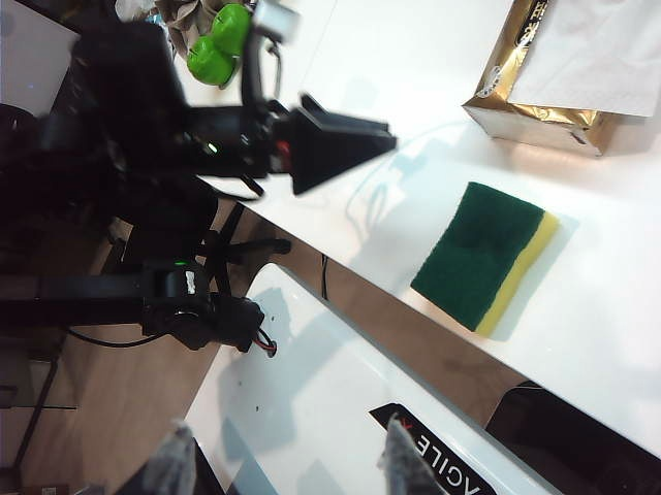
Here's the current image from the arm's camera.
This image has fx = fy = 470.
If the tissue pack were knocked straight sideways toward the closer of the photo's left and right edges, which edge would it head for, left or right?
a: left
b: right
b
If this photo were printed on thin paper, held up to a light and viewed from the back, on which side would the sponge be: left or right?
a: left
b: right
a
